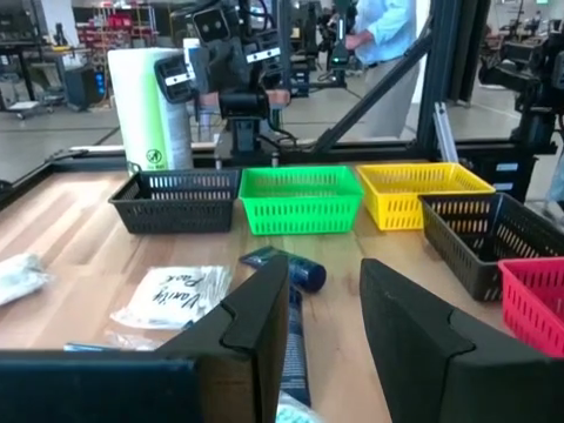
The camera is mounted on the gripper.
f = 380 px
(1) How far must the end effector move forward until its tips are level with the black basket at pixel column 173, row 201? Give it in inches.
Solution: Approximately 13.5in.
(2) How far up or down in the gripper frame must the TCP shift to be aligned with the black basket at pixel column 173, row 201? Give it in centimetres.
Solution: It's 8.8cm down.
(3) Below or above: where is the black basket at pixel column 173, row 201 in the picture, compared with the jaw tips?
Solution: The black basket at pixel column 173, row 201 appears above the jaw tips in the picture.
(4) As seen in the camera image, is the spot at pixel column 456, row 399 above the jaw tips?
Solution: No.
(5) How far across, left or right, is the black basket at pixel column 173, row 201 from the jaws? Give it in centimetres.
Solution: Probably 15.5cm to the left.
